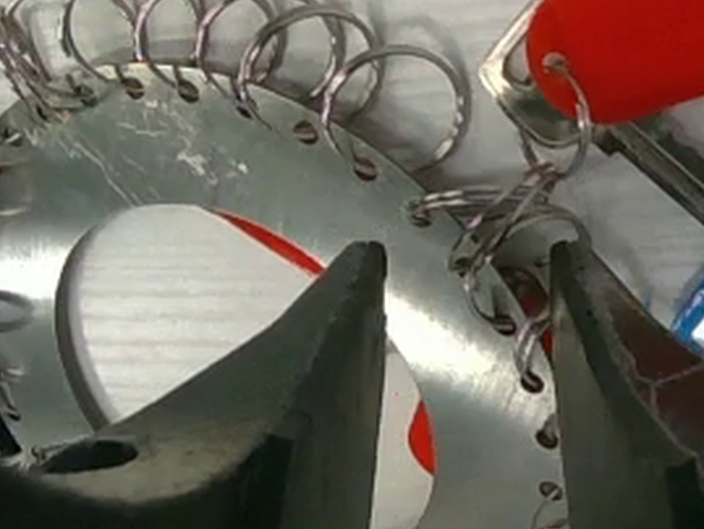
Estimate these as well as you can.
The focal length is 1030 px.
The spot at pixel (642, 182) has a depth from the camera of 15 centimetres.
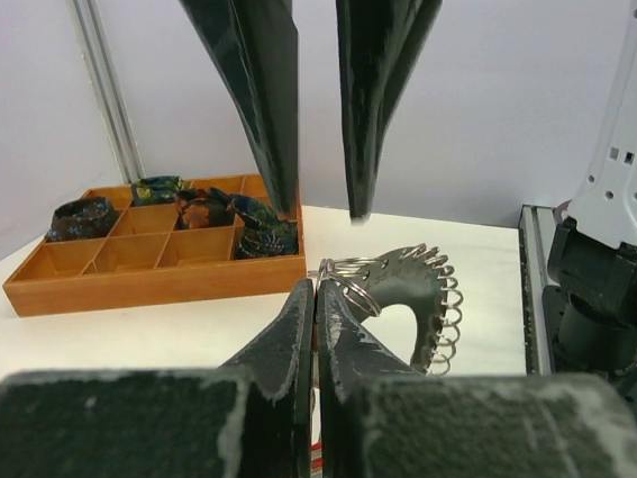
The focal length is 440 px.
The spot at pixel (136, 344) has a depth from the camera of 47 centimetres.
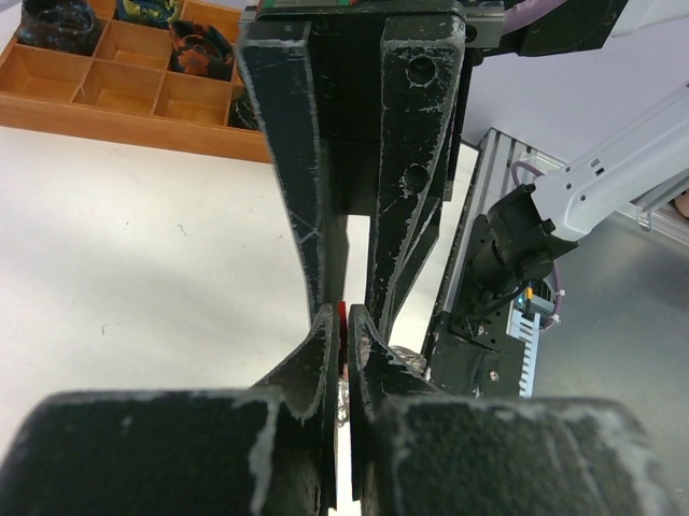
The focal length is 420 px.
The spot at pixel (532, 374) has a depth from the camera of 50 centimetres.
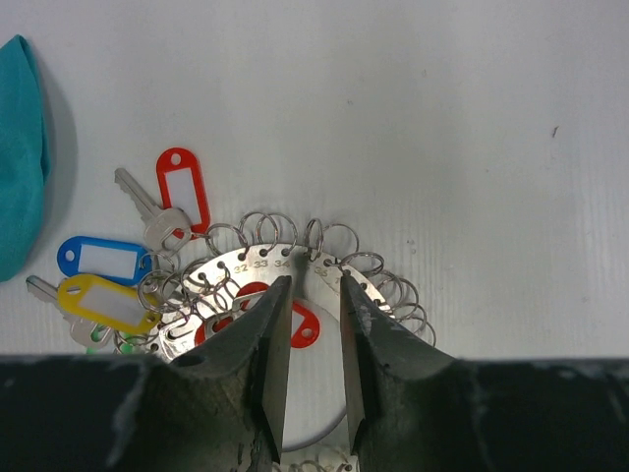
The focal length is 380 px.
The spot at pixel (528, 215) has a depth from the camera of 21 centimetres.
